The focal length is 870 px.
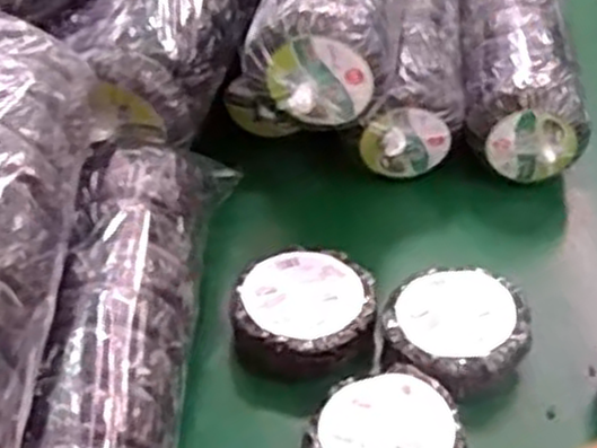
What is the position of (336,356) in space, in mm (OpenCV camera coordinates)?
(48, 160, 1061)

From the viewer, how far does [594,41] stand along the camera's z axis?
1.566 metres

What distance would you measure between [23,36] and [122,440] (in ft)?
1.655

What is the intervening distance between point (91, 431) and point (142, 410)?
0.060 metres

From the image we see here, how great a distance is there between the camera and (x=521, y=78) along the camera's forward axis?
4.205 ft

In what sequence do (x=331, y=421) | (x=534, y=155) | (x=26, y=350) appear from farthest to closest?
(x=534, y=155)
(x=331, y=421)
(x=26, y=350)

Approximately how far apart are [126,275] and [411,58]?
54.5 centimetres

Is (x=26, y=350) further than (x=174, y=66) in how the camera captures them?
No

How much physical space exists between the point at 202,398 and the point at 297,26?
1.584ft

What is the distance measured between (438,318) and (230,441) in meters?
0.288

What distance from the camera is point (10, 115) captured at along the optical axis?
39.01 inches

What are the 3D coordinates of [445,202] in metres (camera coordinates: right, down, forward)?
(0.229, -0.034, 1.343)

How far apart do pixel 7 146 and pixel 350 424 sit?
0.468 meters

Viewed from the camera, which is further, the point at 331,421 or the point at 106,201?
the point at 106,201

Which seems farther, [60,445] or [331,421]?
[331,421]

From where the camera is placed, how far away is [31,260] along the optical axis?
2.932 ft

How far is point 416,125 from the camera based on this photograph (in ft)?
4.163

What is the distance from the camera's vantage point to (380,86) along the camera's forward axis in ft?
3.778

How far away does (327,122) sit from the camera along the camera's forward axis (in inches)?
45.90

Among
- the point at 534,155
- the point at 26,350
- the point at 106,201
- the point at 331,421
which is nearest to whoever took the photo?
the point at 26,350

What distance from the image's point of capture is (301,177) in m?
1.361

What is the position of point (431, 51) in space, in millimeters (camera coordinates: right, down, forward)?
(205, -265, 1326)

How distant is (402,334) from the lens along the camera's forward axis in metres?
1.058
